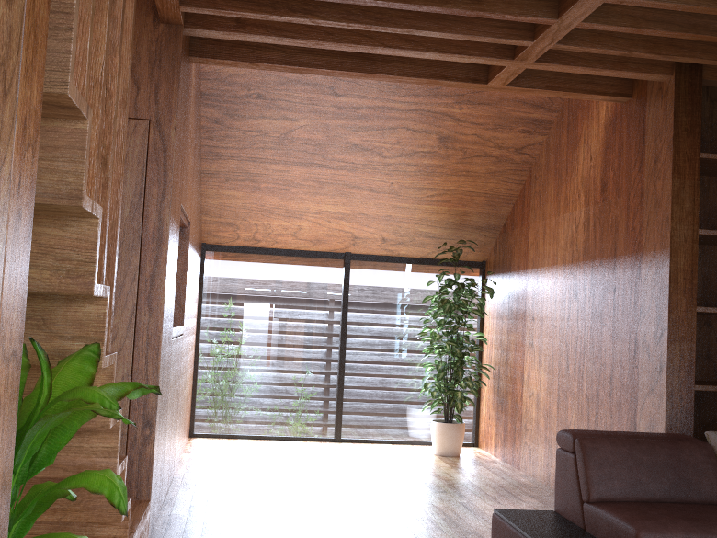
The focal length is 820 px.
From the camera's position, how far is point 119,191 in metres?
2.36

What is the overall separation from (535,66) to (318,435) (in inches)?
148

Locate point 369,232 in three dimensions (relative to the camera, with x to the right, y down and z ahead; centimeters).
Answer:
(9, -30, 654)

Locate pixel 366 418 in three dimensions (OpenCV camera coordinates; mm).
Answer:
(64, 1238, 6742)

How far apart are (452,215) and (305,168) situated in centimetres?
127

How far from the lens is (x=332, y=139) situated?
18.5ft

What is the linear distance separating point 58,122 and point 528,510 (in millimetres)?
2856

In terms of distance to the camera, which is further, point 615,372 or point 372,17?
point 615,372

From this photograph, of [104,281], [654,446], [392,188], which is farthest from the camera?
[392,188]

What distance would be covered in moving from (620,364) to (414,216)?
2.39 m

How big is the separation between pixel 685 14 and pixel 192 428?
470 cm

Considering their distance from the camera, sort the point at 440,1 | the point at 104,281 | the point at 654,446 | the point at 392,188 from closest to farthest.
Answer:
the point at 104,281, the point at 440,1, the point at 654,446, the point at 392,188

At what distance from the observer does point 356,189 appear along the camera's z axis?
610cm

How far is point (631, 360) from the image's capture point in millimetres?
4286

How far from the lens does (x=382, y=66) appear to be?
168 inches

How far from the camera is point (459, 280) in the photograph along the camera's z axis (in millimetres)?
6920

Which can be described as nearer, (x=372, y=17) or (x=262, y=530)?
(x=372, y=17)

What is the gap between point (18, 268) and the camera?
1200 millimetres

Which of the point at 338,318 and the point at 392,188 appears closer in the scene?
the point at 392,188

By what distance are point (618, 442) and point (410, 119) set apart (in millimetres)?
2745

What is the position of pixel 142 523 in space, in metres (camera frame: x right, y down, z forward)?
(-0.86, 1.01, 3.23)

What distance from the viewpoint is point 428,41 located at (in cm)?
387

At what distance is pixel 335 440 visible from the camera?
6.66m
